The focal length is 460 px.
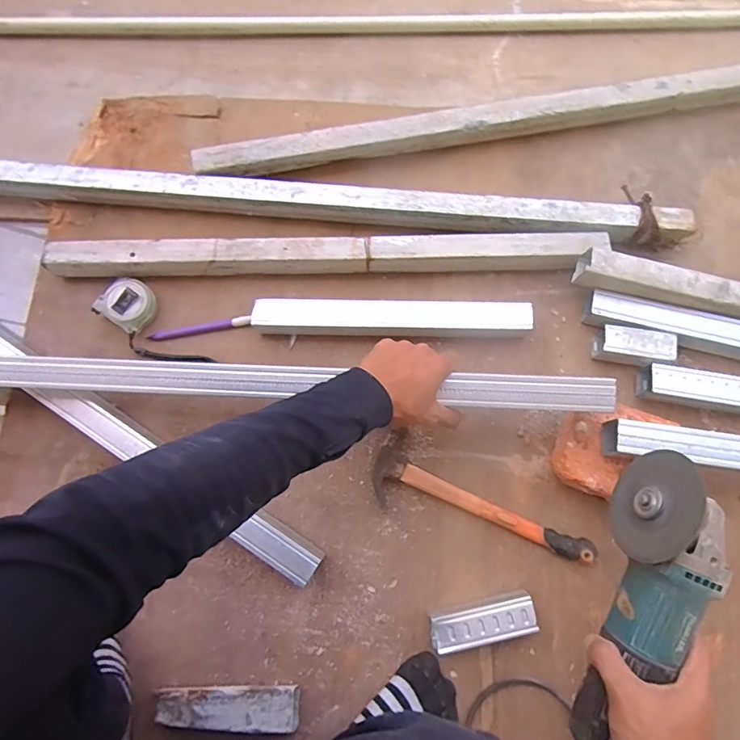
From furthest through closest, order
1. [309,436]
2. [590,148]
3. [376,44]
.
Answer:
[376,44], [590,148], [309,436]

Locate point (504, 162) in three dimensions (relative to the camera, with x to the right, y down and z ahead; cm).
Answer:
(19.6, -30.3, 67.6)

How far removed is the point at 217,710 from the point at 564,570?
39.8 centimetres

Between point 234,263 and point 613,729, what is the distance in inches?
23.88

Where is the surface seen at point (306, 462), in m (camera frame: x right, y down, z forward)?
(-0.050, 0.073, 0.367)

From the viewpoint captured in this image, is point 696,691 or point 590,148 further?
point 590,148

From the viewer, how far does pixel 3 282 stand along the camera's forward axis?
0.654 m

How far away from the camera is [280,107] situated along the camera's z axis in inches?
26.43

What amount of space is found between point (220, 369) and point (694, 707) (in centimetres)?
51.3

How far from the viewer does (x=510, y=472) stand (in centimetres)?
55.7

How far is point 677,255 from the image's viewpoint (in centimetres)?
62.1

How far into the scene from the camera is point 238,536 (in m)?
0.507

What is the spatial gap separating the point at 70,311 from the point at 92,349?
0.185ft

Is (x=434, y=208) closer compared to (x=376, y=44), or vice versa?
(x=434, y=208)

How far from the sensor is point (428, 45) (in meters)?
0.731

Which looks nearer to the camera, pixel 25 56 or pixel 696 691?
pixel 696 691

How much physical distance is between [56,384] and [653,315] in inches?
27.67

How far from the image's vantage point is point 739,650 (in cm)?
50.0

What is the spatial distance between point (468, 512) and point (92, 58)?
34.44 inches

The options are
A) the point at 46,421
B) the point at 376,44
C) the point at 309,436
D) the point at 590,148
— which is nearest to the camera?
the point at 309,436

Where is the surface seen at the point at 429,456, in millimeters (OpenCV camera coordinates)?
(73, 106, 569)

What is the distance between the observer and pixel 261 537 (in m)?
0.510

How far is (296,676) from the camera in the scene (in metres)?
0.510
